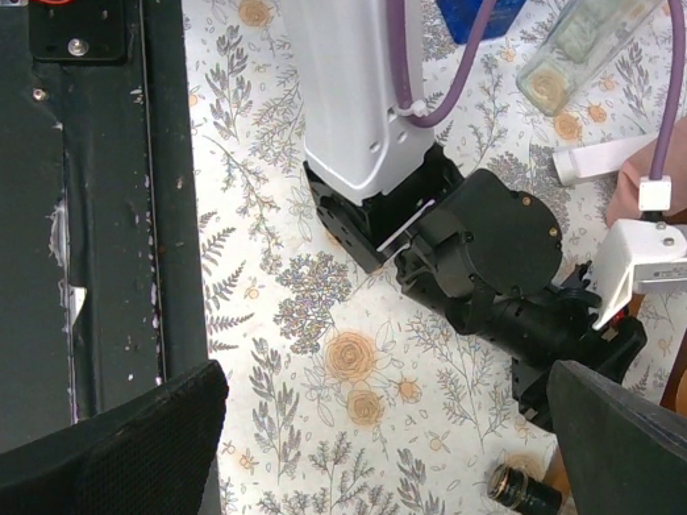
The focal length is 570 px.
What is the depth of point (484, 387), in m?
0.47
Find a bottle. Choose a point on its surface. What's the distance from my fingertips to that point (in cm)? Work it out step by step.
Where the fingertips would meet: at (389, 373), depth ≈ 14.9 cm
Bottle: at (578, 38), depth ≈ 56.9 cm
Ahead = object depth − fingertip depth = 56.9 − 14.9 = 42.0 cm
Right of the fingertips ≈ 18.8 cm
Down from the fingertips ≈ -28.4 cm
Distance = √(ahead² + right² + down²) = √(42.0² + 18.8² + (-28.4)²) = 54.1 cm
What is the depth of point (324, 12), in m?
0.23
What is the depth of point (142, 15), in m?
0.48
